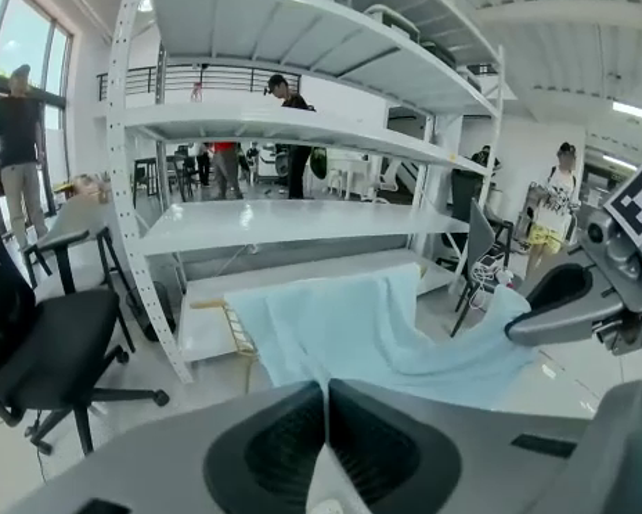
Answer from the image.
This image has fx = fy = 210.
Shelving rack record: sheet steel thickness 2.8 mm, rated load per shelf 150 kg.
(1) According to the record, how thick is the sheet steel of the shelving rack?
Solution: The sheet steel is 2.8 mm thick.
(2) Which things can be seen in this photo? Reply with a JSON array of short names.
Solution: ["shelving rack", "cloth", "chairs", "people", "robot gripper", "windows", "railing"]
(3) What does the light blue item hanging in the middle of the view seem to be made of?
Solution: It seems to be made of soft fabric.
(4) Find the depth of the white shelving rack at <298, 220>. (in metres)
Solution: Maybe 0.840m.
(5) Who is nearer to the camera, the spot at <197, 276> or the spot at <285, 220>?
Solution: The spot at <285, 220>, I think.
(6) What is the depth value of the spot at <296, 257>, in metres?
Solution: About 1.505m.
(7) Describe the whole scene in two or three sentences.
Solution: A wide-angle view from a robot gripper shows a bright indoor workspace with a white shelving rack in the middle. A light blue cloth hangs in front of the lower part of the rack, and chairs stand on both sides. Several people are standing in the background.
